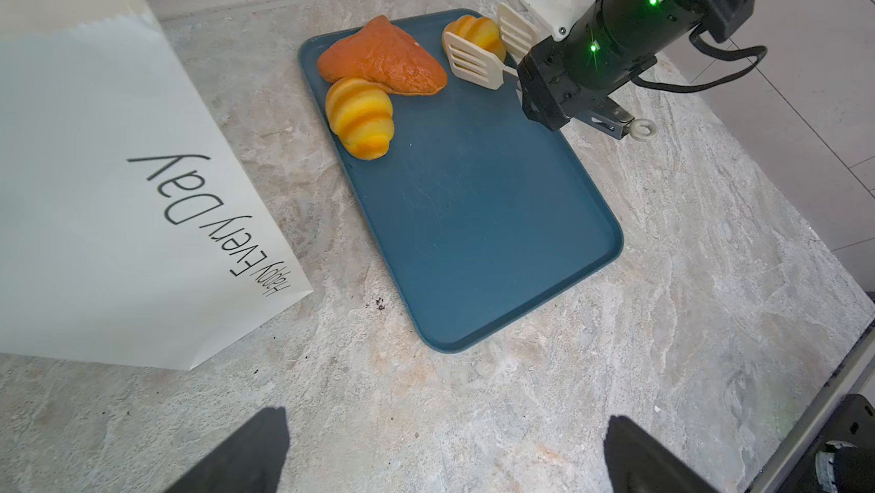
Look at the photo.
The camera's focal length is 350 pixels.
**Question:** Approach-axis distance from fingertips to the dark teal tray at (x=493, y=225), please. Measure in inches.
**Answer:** 11.2 inches.

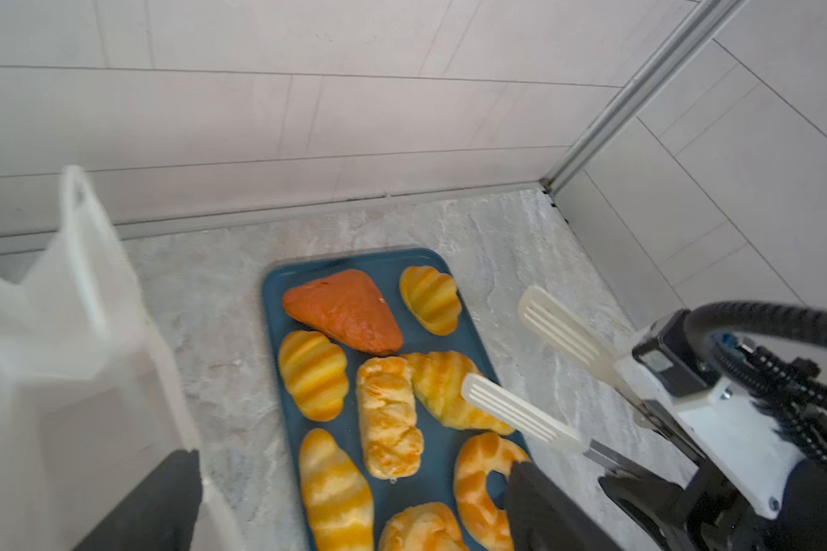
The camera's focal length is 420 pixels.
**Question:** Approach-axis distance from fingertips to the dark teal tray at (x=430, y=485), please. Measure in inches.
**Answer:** 8.9 inches.

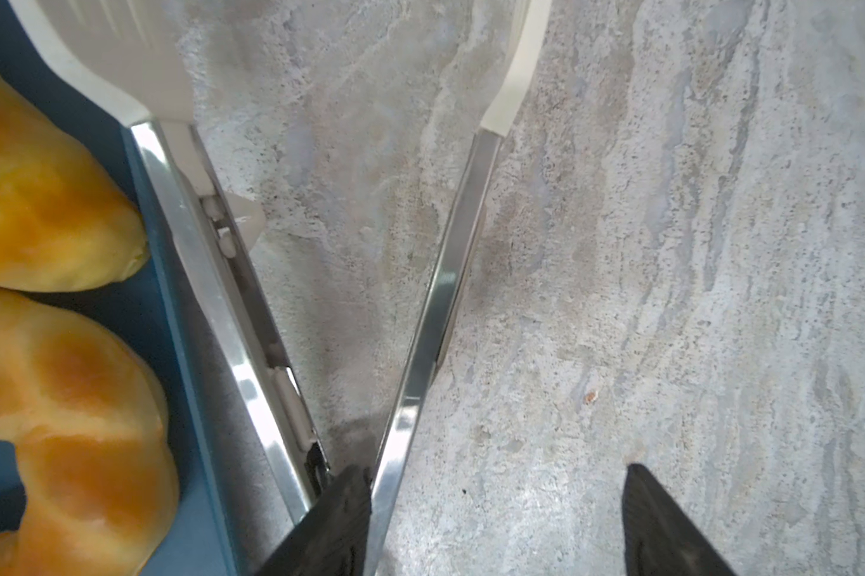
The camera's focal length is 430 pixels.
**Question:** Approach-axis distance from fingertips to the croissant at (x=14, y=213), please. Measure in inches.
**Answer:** 1.7 inches.

